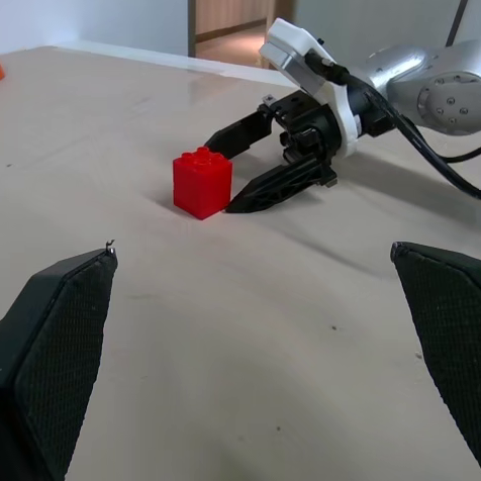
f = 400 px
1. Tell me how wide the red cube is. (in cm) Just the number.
4.3
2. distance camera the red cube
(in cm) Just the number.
28.3
